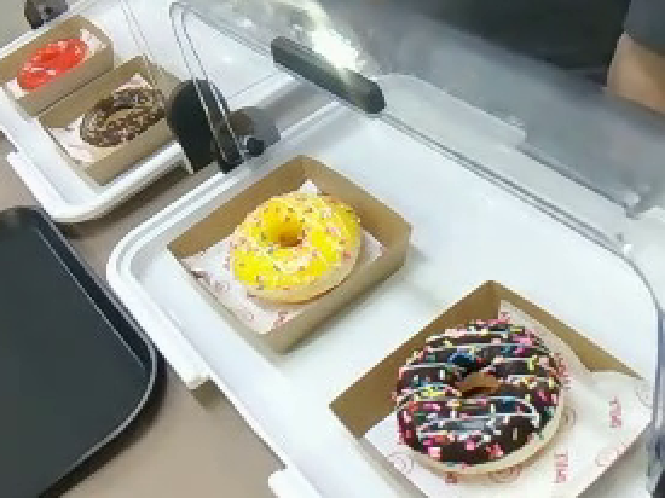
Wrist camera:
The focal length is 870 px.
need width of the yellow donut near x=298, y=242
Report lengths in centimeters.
8.9 cm
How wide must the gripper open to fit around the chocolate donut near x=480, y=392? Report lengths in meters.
0.091 m
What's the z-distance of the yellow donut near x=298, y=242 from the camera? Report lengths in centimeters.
60.3 cm
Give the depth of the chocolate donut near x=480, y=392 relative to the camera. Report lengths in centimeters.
45.6 cm
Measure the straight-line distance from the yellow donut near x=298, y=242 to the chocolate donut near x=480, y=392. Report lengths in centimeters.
20.0 cm
